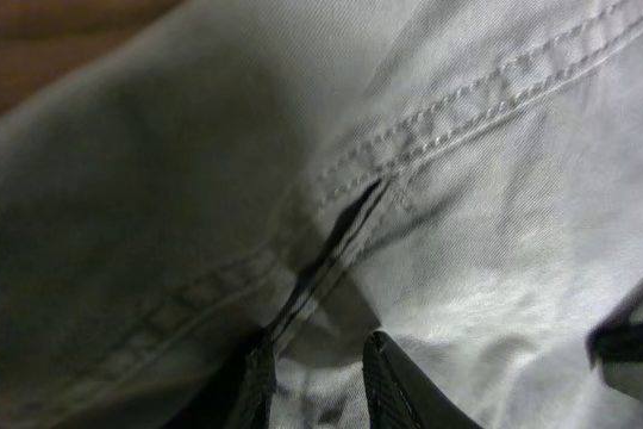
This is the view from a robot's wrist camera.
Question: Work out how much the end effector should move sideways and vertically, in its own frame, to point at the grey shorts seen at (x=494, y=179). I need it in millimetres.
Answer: right by 51 / up by 33

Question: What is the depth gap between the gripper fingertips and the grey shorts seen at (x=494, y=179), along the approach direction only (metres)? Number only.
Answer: 0.03

